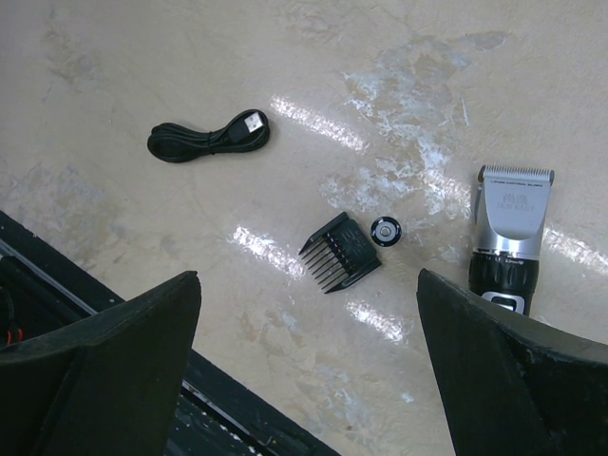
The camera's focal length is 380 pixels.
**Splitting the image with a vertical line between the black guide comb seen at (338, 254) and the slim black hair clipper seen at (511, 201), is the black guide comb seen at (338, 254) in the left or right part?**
left

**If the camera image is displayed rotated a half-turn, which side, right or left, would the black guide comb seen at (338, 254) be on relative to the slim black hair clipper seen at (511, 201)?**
right

